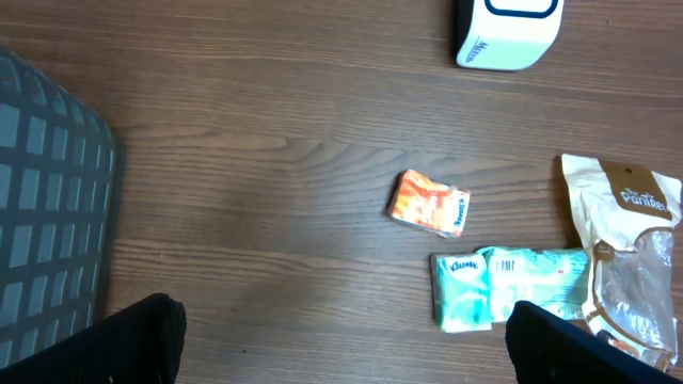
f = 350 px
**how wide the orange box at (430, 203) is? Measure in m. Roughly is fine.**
0.05 m

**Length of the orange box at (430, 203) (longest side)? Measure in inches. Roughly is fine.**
3 in

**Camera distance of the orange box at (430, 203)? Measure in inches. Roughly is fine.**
14 in

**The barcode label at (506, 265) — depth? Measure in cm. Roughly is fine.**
36 cm

